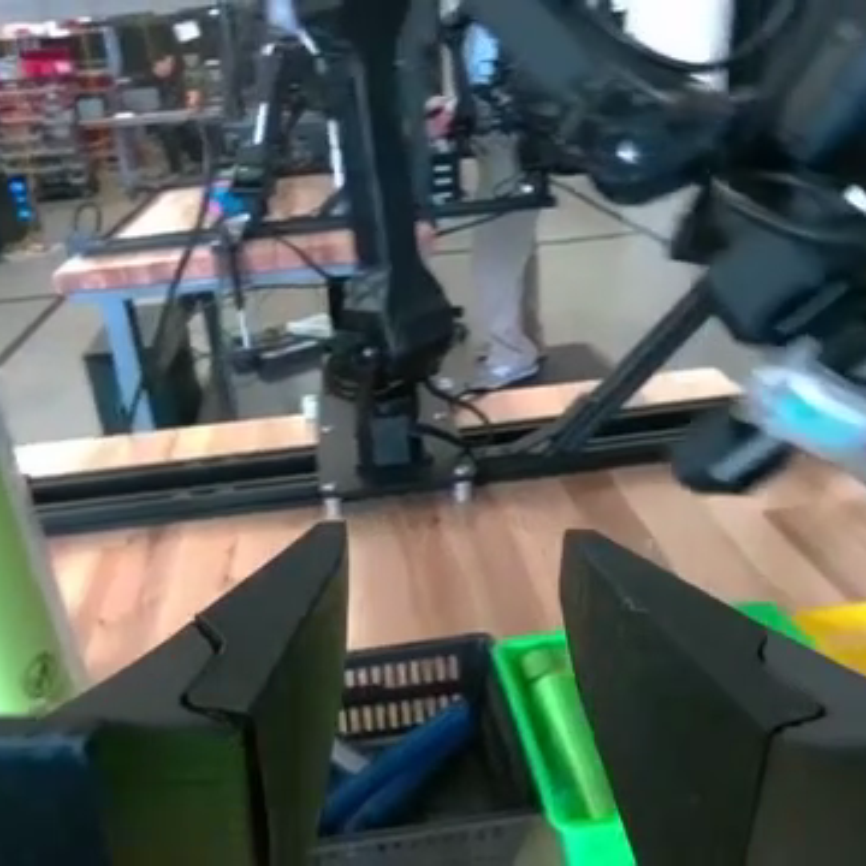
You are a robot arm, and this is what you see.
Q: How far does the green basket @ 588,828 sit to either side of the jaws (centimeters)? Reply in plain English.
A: I need to move sideways to line up with the green basket @ 588,828, and the move is 7.2 cm right.
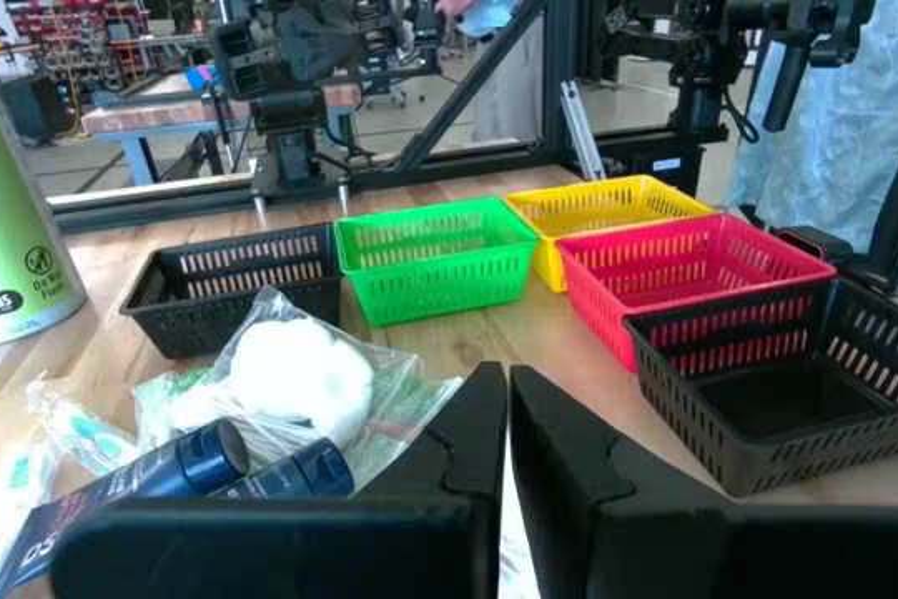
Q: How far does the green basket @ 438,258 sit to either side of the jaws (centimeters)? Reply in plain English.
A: I need to move sideways to line up with the green basket, and the move is 2.6 cm left.
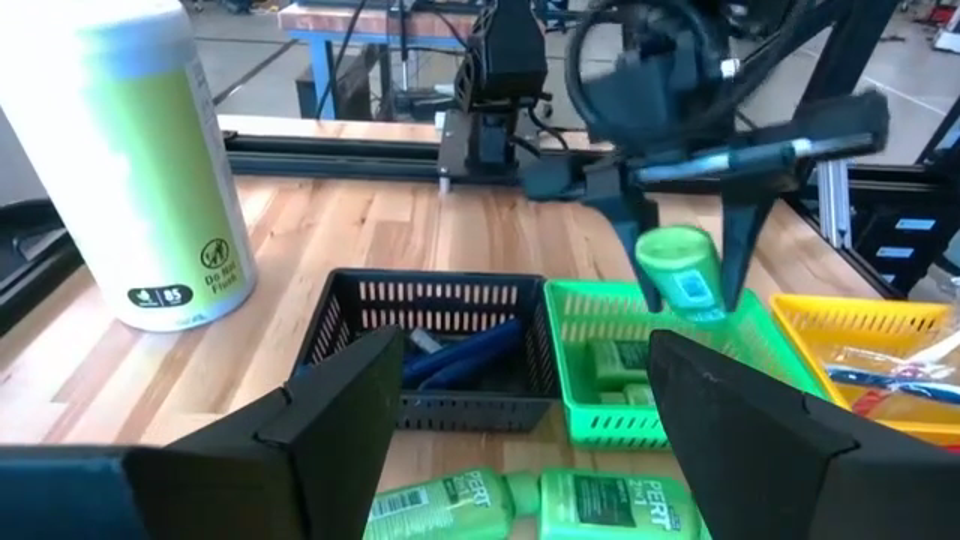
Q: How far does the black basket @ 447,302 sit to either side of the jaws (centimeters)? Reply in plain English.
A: I need to move sideways to line up with the black basket @ 447,302, and the move is 3.7 cm left.
